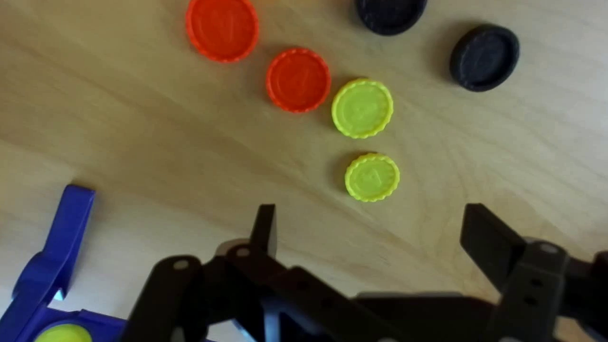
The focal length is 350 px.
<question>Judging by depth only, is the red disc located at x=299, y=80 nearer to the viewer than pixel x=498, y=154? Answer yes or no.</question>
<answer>Yes</answer>
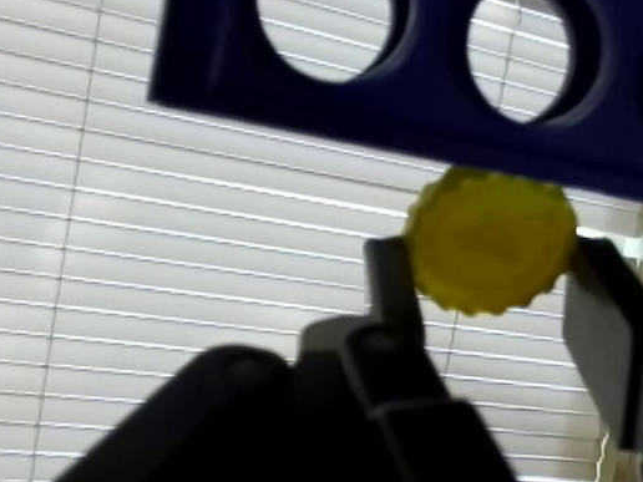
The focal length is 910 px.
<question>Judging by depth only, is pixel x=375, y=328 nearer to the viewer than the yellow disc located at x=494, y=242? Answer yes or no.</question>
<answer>Yes</answer>
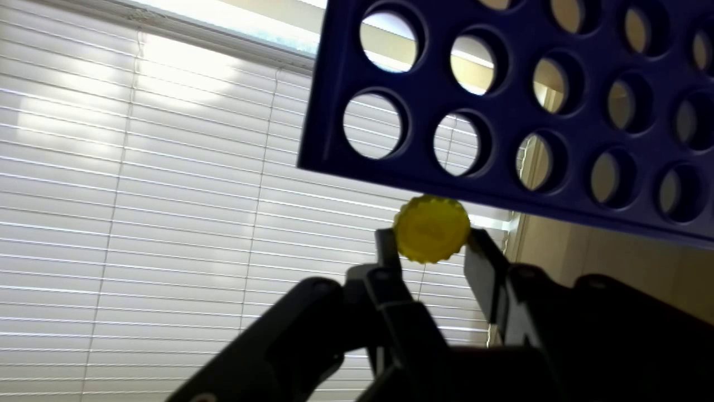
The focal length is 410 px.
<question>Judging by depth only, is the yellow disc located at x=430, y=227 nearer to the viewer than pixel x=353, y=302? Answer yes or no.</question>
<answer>No</answer>
